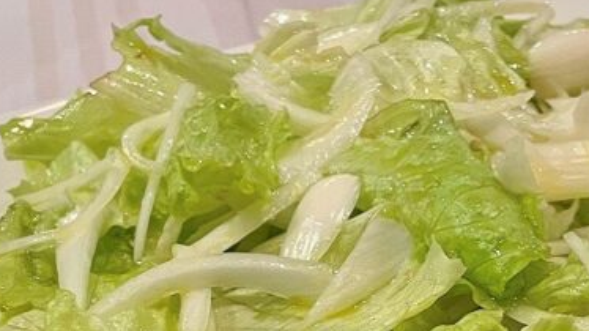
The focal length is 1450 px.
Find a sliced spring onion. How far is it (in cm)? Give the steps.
Pixel: (219, 279)
Edge pixels: (93, 308), (333, 270)
Apparent size = sqrt((333 - 93)**2 + (308 - 270)**2) = 243 px
Physical size ~ 6.2 cm
Distance from the camera = focal length * physical size / apparent size = 1450 * 6.2 / 243 = 37.0 cm
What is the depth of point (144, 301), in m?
0.369
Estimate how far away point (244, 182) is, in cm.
39.1
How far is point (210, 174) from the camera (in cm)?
38.7
